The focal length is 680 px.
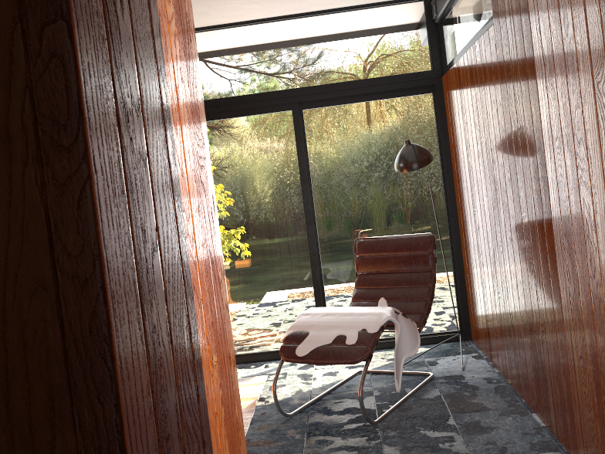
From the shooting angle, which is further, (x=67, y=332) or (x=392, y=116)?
(x=392, y=116)

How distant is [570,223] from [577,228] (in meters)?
0.07

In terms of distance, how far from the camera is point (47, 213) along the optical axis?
0.75 metres

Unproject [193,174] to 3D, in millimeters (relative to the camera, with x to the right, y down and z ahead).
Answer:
(-204, -97, 1271)

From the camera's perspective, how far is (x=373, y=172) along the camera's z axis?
17.0 ft

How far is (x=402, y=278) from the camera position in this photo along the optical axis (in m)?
4.54

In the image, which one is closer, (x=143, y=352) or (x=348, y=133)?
(x=143, y=352)

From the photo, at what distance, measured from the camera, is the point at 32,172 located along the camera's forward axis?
747mm

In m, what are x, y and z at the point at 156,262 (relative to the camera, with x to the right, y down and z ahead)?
(-0.21, 0.05, 0.96)

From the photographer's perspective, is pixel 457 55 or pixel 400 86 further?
pixel 400 86

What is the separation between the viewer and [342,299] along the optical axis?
17.2 ft

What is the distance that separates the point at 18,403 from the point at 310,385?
3815mm

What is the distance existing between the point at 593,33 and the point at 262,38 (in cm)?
330

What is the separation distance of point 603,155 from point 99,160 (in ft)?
6.10

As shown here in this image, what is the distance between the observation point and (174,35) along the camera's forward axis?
1.24m

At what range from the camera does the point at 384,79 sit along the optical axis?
16.6ft

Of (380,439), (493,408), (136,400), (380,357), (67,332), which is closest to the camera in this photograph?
(67,332)

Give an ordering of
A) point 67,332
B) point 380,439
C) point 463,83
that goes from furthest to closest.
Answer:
point 463,83
point 380,439
point 67,332

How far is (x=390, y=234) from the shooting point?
5.20 meters

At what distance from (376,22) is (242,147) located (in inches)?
53.7

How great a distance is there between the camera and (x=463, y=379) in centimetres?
422

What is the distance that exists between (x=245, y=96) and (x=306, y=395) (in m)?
2.25

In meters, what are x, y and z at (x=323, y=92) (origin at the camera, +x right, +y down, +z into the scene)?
(0.16, -1.01, 5.09)
